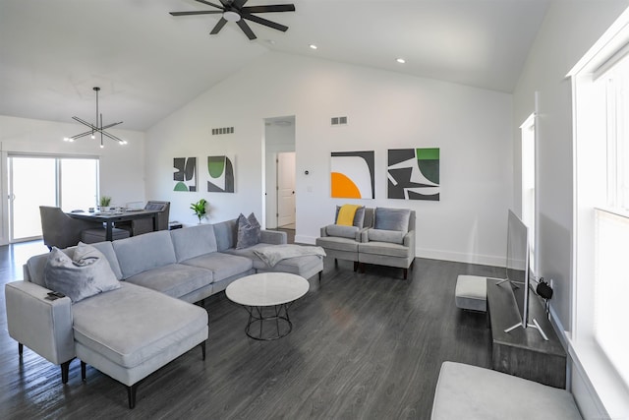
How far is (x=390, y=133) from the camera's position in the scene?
6.29 m

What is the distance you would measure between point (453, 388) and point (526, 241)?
106 centimetres

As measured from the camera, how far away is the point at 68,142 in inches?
324

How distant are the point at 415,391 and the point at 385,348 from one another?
1.97 ft

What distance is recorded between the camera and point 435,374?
2.53 metres

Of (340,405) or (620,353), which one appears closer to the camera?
(620,353)

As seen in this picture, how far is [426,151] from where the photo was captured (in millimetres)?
5973

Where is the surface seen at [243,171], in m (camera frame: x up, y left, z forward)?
(0.92, 1.72, 8.16)

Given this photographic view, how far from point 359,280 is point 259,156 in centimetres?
430

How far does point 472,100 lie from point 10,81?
8.03 meters

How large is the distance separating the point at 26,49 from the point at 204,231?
4267 millimetres

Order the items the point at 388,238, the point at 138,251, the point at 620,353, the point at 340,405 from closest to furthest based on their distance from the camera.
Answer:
the point at 620,353
the point at 340,405
the point at 138,251
the point at 388,238

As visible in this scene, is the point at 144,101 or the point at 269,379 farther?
the point at 144,101

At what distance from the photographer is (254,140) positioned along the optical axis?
26.1ft

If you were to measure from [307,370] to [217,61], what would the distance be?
6.82 metres

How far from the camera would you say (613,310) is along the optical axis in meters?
1.70

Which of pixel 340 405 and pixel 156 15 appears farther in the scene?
pixel 156 15

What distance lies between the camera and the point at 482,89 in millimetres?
5512

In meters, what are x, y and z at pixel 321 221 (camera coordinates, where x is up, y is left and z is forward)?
(-0.25, -0.16, 7.19)

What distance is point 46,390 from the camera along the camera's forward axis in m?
2.31

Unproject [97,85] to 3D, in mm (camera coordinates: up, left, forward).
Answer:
(2490, 4324, 6758)

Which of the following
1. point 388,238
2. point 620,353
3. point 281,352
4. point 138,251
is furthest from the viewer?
point 388,238

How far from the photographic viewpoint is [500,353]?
6.97 ft
